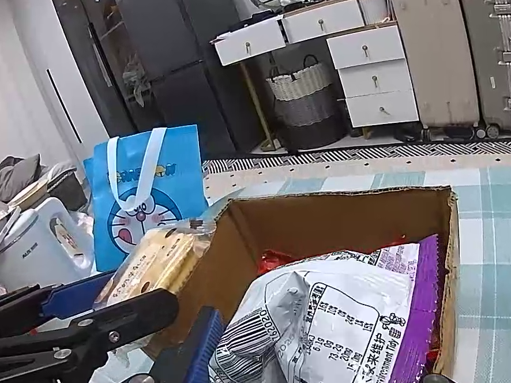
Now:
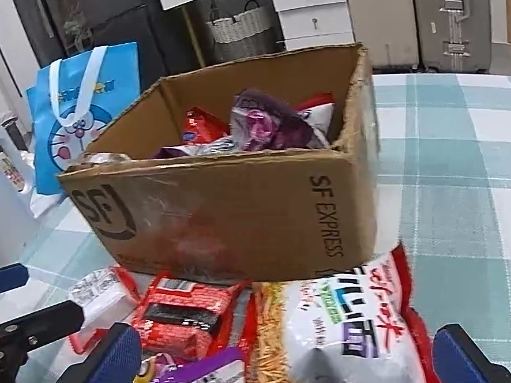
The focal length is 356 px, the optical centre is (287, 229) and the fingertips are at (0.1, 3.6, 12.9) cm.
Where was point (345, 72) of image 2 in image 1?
[430, 219]
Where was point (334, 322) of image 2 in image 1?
out of view
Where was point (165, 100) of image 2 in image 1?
[238, 228]
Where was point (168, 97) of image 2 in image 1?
[241, 226]
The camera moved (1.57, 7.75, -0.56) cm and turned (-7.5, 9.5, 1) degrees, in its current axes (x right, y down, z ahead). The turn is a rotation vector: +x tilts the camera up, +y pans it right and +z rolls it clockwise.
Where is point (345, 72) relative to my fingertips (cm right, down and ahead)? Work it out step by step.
Match in image 1: (430, 219)
Lens distortion: too large to triangulate
Depth by eye ≈ 25.3 cm
Right of the camera ≈ 4.5 cm
Down from the camera ≈ -12.1 cm
Offset = (right, down, depth) - fingertips = (4.5, -12.1, 25.3) - (0.1, 3.6, 12.9) = (4.4, -15.7, 12.4) cm
Between the fingers? no
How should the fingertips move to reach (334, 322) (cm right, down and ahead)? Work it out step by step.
Match in image 1: out of view, so can't triangulate
Depth by eye ≈ 14.0 cm
Right of the camera ≈ 1.9 cm
Down from the camera ≈ 3.8 cm
Offset = (right, down, depth) - fingertips = (1.9, 3.8, 14.0) - (0.1, 3.6, 12.9) = (1.8, 0.2, 1.1) cm
Between the fingers? maybe
